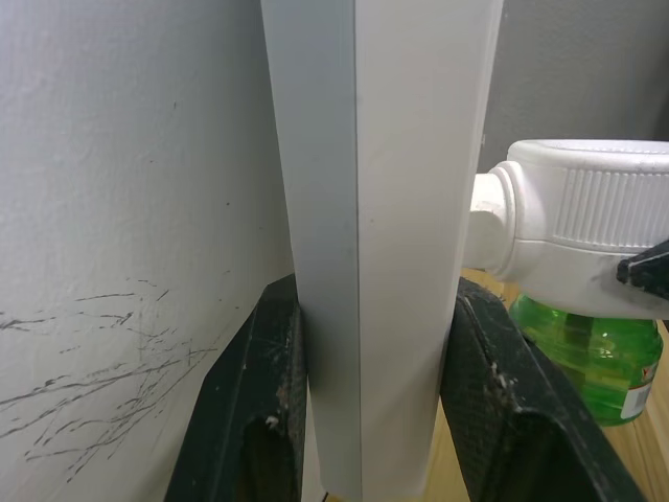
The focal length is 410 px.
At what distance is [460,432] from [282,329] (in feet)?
0.118

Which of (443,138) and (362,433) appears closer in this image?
(443,138)

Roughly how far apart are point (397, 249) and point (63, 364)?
0.086m

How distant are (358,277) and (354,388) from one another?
0.025m

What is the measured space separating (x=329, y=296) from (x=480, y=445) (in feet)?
0.109

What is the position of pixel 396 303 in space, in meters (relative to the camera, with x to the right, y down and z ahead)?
(0.011, 0.010, 0.069)

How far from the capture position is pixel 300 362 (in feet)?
0.242

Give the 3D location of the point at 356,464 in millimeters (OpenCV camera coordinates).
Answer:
(6, 47, 89)

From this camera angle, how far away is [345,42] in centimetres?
5.3

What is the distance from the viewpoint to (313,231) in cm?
6.6

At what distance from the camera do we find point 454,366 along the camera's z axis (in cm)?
7.5

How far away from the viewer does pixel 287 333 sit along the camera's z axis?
69mm

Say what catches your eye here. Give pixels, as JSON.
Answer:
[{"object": "green liquid bottle", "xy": [597, 362]}]

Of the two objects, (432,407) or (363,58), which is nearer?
(363,58)

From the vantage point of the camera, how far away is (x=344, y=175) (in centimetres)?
6.0

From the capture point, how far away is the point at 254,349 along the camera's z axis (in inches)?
2.59

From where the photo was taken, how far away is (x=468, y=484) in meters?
0.069
